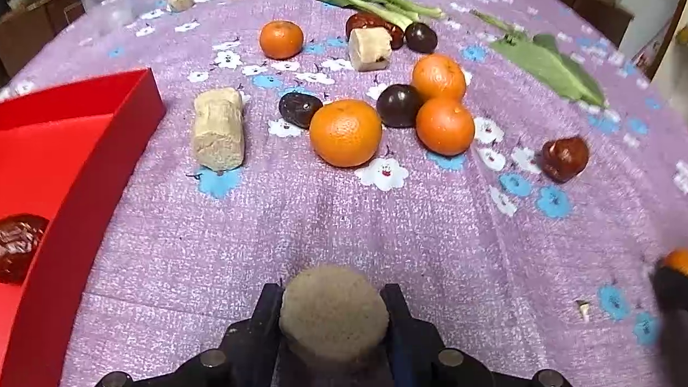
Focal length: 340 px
### Which half of a non-mirrored copy of this photo contains the part of the red tray at (56, 153), left or right?
(a) left
(b) right
(a)

### If the image were flipped left-to-right, on which side of the small orange at (347, 128) would the beige chunk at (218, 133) be, left or right?
(a) right
(b) left
(a)

### If you nudge a selection box from the small orange at (347, 128) to the beige chunk on this image using arrow keys, do you press left or right?
(a) right
(b) left
(b)

